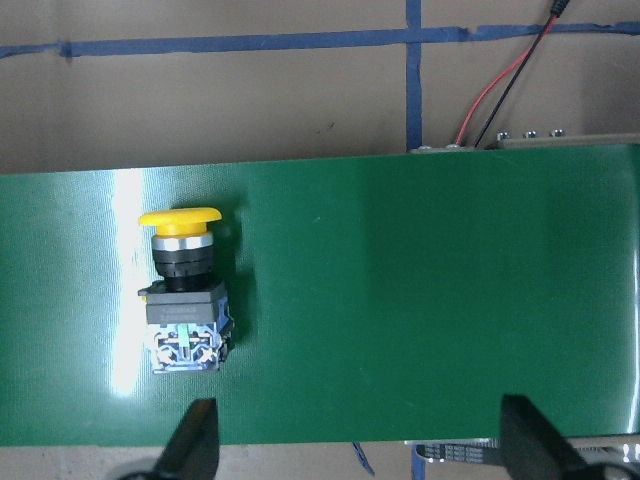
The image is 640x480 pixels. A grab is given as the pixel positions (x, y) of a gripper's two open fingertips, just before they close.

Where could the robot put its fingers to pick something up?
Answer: [[122, 296], [246, 284]]

